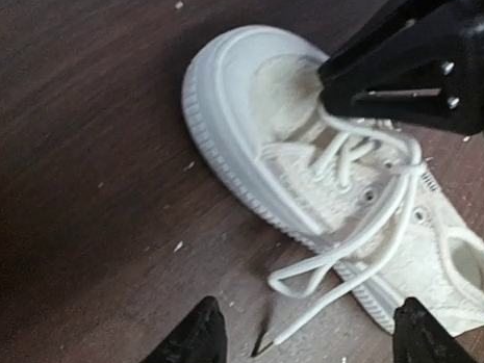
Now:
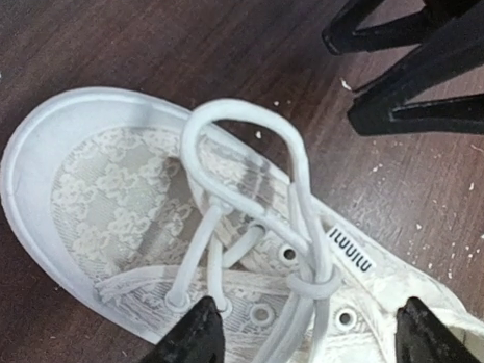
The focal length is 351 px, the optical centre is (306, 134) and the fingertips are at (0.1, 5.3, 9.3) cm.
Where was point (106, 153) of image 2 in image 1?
[288, 67]
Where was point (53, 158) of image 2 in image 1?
[258, 57]
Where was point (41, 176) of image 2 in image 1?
[246, 64]
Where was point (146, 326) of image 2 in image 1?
[288, 184]
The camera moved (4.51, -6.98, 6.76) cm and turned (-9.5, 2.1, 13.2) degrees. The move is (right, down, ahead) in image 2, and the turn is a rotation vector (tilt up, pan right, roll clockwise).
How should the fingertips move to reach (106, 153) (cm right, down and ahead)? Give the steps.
Same point in image 1: (288, 67)
Lens distortion: too large to triangulate
Depth by eye ≈ 11.0 cm
Right of the camera ≈ -7.0 cm
Down from the camera ≈ 0.7 cm
From the fingertips = (right, down, depth) - fingertips = (-7.0, 0.7, 11.0) - (0.1, 5.3, 9.3) = (-7.1, -4.6, 1.7) cm
Between the fingers? no
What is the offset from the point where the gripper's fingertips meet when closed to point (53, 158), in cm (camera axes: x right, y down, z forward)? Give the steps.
Same point in image 1: (258, 57)
Lens distortion: too large to triangulate
Depth by eye ≈ 10.0 cm
Right of the camera ≈ -8.8 cm
Down from the camera ≈ 0.8 cm
From the fingertips = (right, down, depth) - fingertips = (-8.8, 0.8, 10.0) - (0.1, 5.3, 9.3) = (-8.9, -4.5, 0.7) cm
Between the fingers? no
